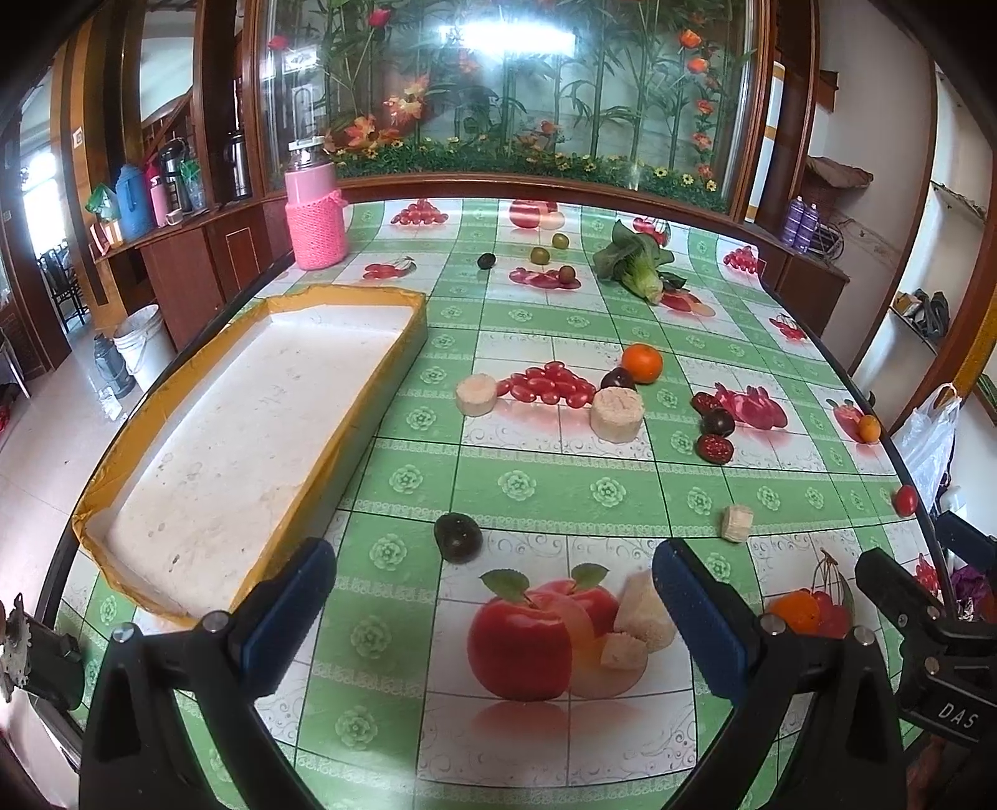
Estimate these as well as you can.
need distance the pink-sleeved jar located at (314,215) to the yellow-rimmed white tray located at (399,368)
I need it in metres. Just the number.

0.303

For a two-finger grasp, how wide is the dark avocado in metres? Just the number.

0.024

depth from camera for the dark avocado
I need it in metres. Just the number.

0.184

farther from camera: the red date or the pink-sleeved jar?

pink-sleeved jar

